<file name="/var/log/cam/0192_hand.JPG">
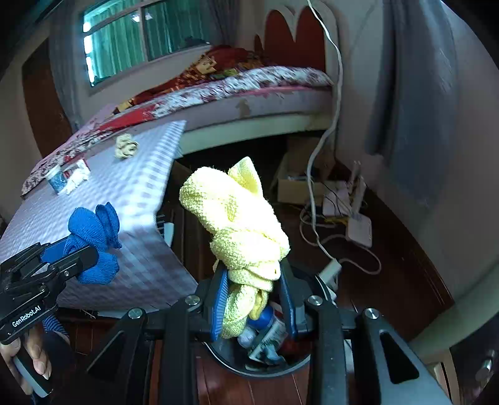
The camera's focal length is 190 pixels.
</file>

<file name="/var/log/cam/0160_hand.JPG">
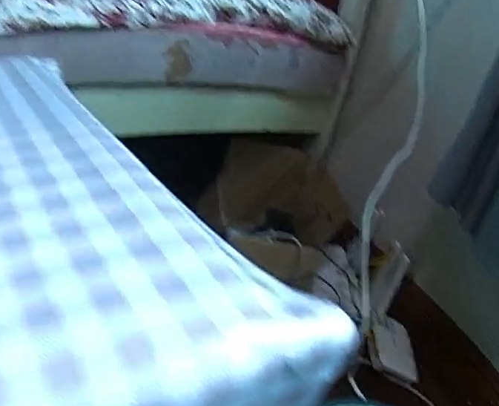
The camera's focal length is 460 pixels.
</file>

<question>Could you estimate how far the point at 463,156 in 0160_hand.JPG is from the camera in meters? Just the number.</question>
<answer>0.700</answer>
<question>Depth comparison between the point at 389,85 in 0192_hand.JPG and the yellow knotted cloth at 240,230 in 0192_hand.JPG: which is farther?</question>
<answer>point at 389,85 in 0192_hand.JPG</answer>
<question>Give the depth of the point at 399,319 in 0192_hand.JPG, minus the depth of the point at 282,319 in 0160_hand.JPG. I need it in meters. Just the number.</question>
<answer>0.194</answer>
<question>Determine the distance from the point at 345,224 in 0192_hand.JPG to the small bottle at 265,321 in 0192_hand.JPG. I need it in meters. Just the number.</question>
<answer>0.465</answer>
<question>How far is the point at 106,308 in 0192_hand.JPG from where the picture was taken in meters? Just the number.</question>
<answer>0.344</answer>
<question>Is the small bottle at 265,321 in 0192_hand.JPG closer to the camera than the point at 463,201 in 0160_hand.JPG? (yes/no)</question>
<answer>Yes.</answer>
